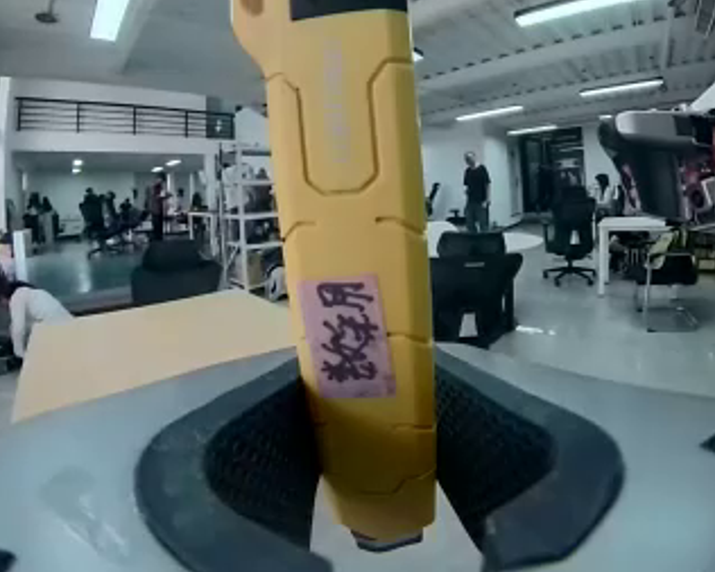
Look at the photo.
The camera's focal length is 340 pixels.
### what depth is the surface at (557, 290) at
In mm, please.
Approx. 3631 millimeters

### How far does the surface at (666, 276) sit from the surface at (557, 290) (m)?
Approx. 1.365 meters

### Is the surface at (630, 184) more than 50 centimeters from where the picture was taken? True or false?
False

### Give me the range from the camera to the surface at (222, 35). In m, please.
Approx. 2.639 meters

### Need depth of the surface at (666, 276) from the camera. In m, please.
Approx. 2.292 meters

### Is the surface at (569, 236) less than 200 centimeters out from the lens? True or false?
False

